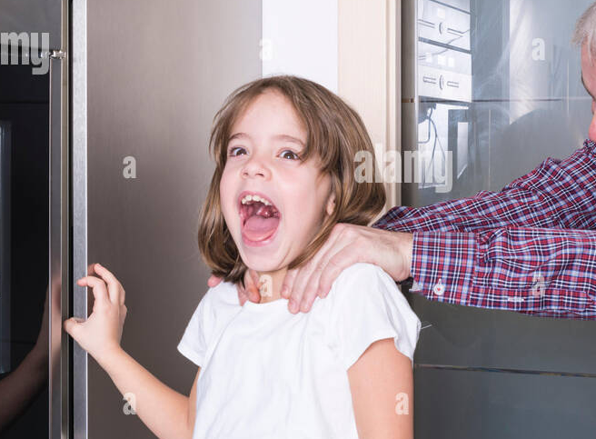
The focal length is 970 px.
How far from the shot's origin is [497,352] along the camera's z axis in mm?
1828

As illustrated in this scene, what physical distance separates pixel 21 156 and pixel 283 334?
498mm

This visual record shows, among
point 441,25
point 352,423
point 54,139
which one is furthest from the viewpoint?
point 441,25

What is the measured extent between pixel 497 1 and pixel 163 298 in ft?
2.65

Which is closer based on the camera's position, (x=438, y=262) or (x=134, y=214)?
(x=438, y=262)

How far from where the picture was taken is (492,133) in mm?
1810

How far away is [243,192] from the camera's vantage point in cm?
128

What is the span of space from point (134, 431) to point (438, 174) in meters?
0.72

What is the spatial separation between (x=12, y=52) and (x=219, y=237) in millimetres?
399

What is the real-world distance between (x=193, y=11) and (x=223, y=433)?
2.63ft

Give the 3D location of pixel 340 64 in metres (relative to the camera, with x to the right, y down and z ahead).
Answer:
(0.08, -0.29, 1.85)

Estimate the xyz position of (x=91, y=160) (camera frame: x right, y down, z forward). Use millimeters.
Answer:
(-317, -92, 1550)

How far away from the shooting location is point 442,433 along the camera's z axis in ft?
6.11

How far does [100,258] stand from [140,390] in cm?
24

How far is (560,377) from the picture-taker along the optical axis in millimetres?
1790

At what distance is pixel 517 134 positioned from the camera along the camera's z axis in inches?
70.7

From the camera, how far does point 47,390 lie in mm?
1539

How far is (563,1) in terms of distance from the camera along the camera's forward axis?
1.74 metres

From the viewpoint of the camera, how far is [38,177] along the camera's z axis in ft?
4.94

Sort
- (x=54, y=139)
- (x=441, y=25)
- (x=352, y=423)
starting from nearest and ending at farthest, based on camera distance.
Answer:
(x=352, y=423) < (x=54, y=139) < (x=441, y=25)

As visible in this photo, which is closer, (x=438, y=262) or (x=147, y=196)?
(x=438, y=262)

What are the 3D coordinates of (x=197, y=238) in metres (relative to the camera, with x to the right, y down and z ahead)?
(-0.16, 0.03, 1.65)

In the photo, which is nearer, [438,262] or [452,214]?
[438,262]
